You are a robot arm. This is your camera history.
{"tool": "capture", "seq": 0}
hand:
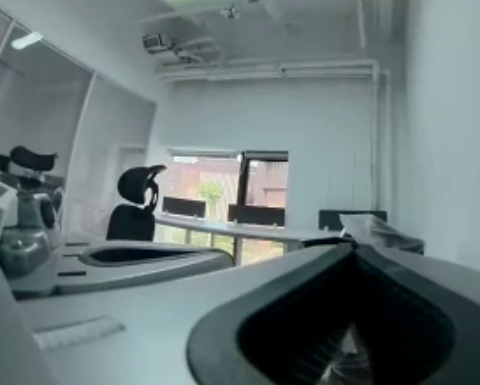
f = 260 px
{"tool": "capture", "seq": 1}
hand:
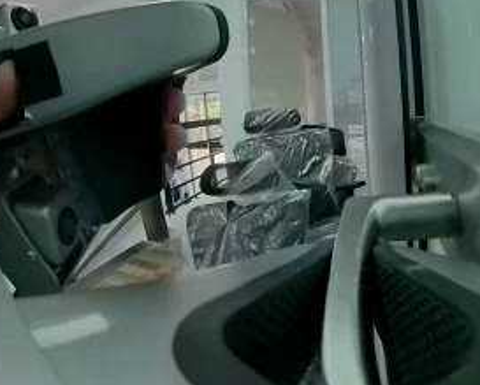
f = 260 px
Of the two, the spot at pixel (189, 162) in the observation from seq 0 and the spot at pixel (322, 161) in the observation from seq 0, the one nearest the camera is the spot at pixel (322, 161) in the observation from seq 0.
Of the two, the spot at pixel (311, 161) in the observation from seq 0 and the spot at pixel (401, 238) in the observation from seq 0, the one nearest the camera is the spot at pixel (401, 238) in the observation from seq 0.
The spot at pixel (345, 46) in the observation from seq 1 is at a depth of 2.5m.
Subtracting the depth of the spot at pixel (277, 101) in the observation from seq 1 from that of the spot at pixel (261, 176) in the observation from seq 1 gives -1.9m.
